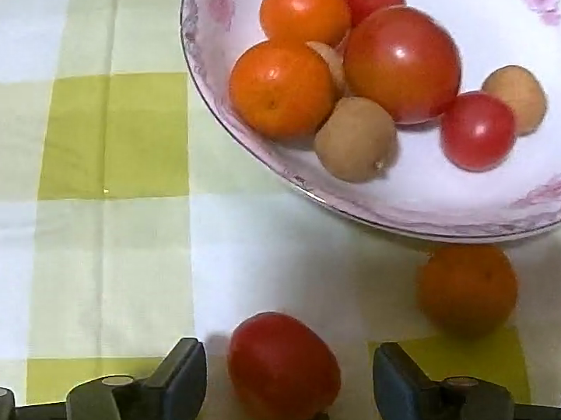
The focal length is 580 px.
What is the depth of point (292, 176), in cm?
17.5
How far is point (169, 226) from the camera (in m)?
0.198
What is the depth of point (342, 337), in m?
0.189
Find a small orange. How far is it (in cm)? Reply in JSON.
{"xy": [301, 6], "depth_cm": 20.6}
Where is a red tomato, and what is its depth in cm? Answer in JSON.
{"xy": [401, 59], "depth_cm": 19.1}
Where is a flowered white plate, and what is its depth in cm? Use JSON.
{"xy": [504, 2], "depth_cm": 25.3}
